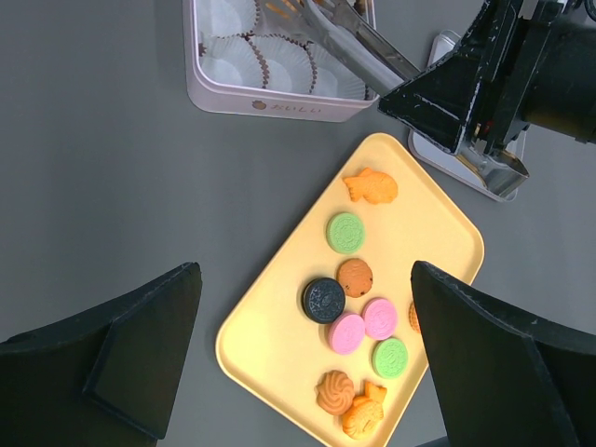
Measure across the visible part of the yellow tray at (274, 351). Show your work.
Real span ≈ 30.7 cm
Edge pixels: (283, 413), (443, 193)
Span in the image = sqrt((443 - 283)^2 + (413 - 193)^2) = 272 px
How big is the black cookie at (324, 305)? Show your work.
Real span ≈ 4.5 cm
Edge pixels: (324, 277), (324, 323)
Span in the image = 323 - 277 = 46 px
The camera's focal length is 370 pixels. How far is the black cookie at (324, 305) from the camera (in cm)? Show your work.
Distance = focal length * real span / span in the image = 370 * 4.5 / 46 = 36.2 cm
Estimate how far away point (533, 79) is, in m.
0.198
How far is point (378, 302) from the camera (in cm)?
39.5
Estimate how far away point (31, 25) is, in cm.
29.3
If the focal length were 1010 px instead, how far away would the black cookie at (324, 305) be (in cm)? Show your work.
Distance = focal length * real span / span in the image = 1010 * 4.5 / 46 = 98.8 cm
